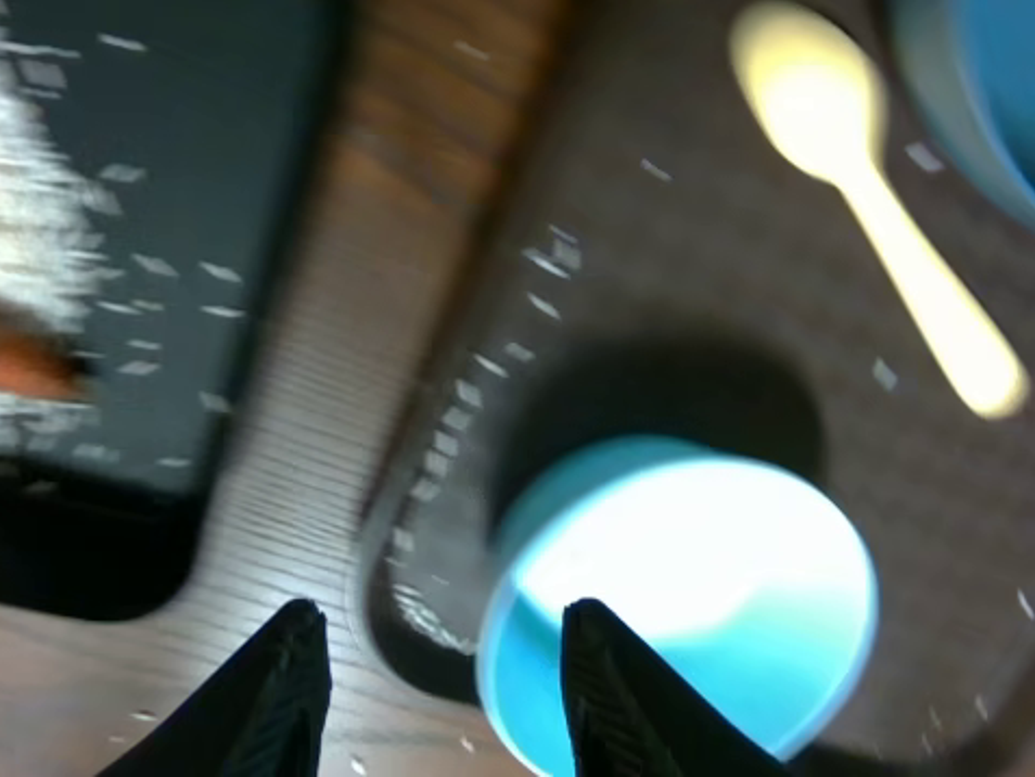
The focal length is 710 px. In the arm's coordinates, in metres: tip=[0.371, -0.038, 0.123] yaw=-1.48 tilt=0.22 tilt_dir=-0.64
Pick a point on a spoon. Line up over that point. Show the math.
Spoon: pixel (806, 72)
Where the gripper would land: (371, 374)
Error right in the picture ≈ 0.127 m
Error up in the picture ≈ 0.090 m
Picture right, in the arm's axes = (cos(yaw), sin(yaw)) = (cos(-1.48), sin(-1.48)) = (0.091, -0.996)
Picture up, in the arm's axes = (-sin(yaw), cos(yaw)) = (0.996, 0.091)
Move = error right × picture right + error up × picture up = 0.127 × (0.091, -0.996) + 0.090 × (0.996, 0.091) = (0.101, -0.118) m
New position = tip + move = (0.371, -0.038) + (0.101, -0.118) = (0.472, -0.156) m
Distance to move = √(0.101² + (-0.118)²) = 0.155 m
Lined up already (within 0.02 m)? 0.155 ≥ 0.02, so no
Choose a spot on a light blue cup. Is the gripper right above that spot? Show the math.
Light blue cup: pixel (680, 530)
Where the gripper would land: (371, 374)
Error right in the picture ≈ 0.107 m
Error up in the picture ≈ -0.059 m
Picture right, in the arm's axes = (cos(yaw), sin(yaw)) = (cos(-1.48), sin(-1.48)) = (0.091, -0.996)
Picture up, in the arm's axes = (-sin(yaw), cos(yaw)) = (0.996, 0.091)
Move = error right × picture right + error up × picture up = 0.107 × (0.091, -0.996) + (-0.059) × (0.996, 0.091) = (-0.049, -0.112) m
New position = tip + move = (0.371, -0.038) + (-0.049, -0.112) = (0.322, -0.150) m
Distance to move = √((-0.049)² + (-0.112)²) = 0.122 m
Lined up (within 0.02 m)? 0.122 ≥ 0.02, so no
